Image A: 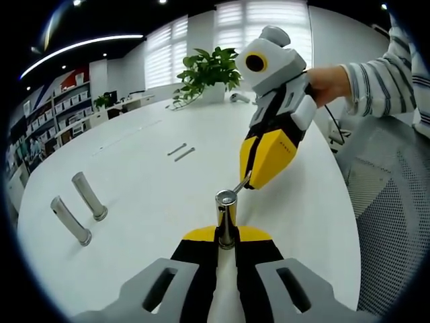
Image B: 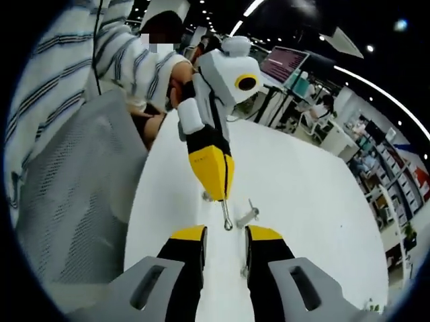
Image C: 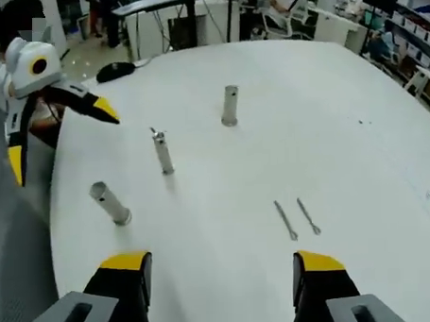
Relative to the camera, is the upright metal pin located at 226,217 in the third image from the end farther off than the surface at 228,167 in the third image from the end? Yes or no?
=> No
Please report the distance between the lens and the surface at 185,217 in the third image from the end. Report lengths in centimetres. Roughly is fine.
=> 14
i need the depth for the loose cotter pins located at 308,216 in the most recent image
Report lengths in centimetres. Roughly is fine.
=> 22
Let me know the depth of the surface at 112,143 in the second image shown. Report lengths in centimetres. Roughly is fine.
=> 19
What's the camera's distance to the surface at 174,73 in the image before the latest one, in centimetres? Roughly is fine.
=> 16
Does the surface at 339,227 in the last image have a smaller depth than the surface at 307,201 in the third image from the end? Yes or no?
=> No
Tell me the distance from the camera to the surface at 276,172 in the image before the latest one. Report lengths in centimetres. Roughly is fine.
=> 39
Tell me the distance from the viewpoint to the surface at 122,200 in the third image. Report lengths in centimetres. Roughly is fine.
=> 23
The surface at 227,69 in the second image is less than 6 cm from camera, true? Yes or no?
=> No
